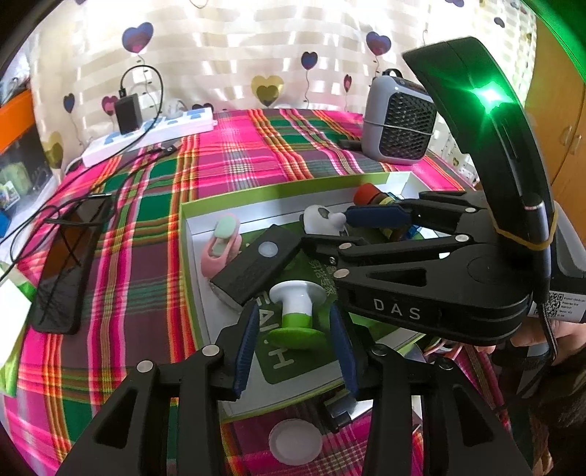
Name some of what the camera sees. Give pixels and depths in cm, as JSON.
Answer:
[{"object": "white-and-green spool", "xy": [298, 313], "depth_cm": 11.5}]

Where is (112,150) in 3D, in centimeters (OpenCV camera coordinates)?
(-29.8, -16.3, 25.8)

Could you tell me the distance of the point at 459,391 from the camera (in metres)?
0.05

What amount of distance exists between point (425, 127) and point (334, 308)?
0.30 metres

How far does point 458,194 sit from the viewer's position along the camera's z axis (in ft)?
0.42

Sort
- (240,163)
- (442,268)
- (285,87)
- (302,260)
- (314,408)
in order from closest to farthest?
(442,268)
(314,408)
(302,260)
(240,163)
(285,87)

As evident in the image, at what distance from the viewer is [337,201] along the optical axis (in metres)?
0.21

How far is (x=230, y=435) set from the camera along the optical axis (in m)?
0.09

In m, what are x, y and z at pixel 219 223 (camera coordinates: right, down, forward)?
(-0.053, -0.018, 0.158)

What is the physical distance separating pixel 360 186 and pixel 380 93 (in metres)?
0.14

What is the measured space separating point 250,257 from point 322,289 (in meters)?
0.05

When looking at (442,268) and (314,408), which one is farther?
(314,408)

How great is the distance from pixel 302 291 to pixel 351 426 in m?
0.09

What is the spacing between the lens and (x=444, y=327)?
0.06m

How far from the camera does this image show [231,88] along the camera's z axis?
1.180 ft

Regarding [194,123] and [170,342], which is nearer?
[170,342]

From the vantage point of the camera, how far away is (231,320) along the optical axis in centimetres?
13.5

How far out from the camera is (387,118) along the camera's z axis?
0.781 ft
